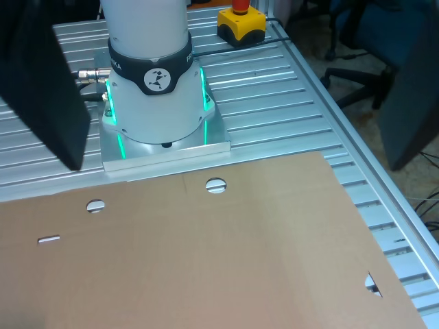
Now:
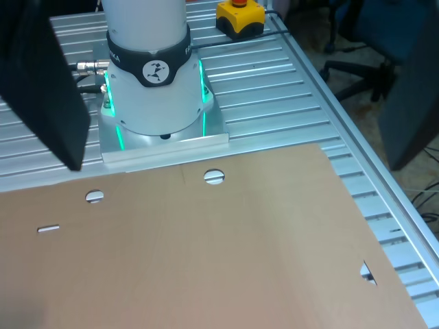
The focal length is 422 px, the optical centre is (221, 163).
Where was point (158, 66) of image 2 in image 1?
[159, 74]
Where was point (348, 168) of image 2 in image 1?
[351, 177]
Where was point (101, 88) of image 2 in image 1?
[103, 96]
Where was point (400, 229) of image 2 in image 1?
[404, 239]
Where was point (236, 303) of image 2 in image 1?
[239, 315]
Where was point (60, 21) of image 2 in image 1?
[62, 29]
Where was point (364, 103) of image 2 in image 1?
[365, 111]
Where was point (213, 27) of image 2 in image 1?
[214, 34]
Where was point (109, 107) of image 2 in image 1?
[110, 115]
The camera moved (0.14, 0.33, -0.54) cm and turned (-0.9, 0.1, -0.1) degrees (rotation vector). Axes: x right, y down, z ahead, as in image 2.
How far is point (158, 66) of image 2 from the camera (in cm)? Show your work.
Match in image 1: (159, 74)
Lens distortion: small
Corrected for the turn = (159, 74) rotated by (0.9, -0.1, 0.1) degrees = (158, 67)
Disparity in y = 67 − 66 = 1 px, too small to triangulate
Depth ≈ 54.2 cm
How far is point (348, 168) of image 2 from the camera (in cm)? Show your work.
Match in image 1: (351, 177)
Lens distortion: small
Corrected for the turn = (351, 177) rotated by (0.9, -0.1, 0.1) degrees = (350, 171)
Disparity in y = 171 − 168 = 3 px, too small to triangulate
Depth ≈ 64.9 cm
